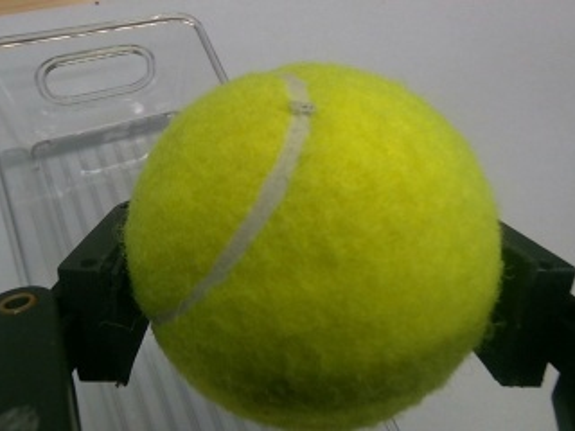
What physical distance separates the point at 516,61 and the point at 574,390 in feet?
1.21

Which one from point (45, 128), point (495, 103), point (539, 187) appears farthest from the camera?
point (495, 103)

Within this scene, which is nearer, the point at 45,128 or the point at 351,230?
the point at 351,230

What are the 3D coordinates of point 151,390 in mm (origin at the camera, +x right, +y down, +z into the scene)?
(-68, 87, 188)

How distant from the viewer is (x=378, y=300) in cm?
4.1

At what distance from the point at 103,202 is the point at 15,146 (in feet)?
0.18

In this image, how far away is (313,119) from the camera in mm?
43

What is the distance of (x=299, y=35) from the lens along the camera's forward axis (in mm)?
304

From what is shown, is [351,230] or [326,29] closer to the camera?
[351,230]

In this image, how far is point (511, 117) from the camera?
33.3 centimetres

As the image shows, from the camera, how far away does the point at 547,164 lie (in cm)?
32.4

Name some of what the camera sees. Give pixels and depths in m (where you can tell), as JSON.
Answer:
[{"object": "yellow-green tennis ball", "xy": [311, 243], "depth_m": 0.040}, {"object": "clear plastic tray", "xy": [33, 108]}]

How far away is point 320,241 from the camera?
40 millimetres

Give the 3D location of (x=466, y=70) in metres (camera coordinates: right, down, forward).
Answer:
(0.148, -0.121, 0.339)

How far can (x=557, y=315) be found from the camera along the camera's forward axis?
7.5cm

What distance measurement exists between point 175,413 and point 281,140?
0.19 m

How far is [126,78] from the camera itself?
0.812 feet
